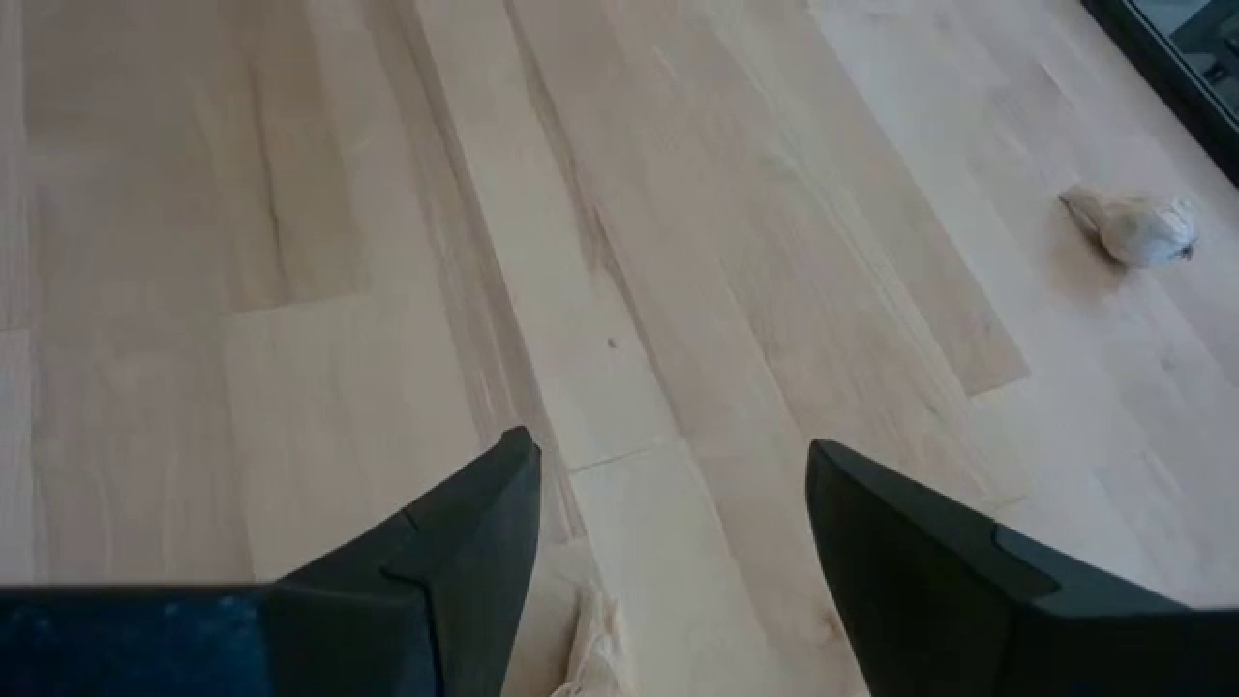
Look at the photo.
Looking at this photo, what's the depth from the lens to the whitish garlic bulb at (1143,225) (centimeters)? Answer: roughly 33.5 cm
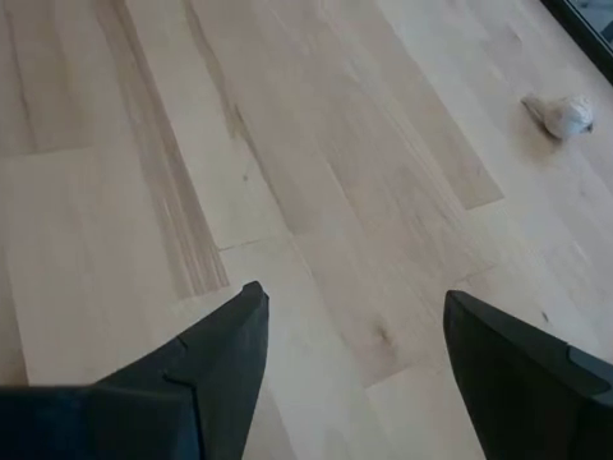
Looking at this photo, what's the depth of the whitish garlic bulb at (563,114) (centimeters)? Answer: roughly 38.1 cm
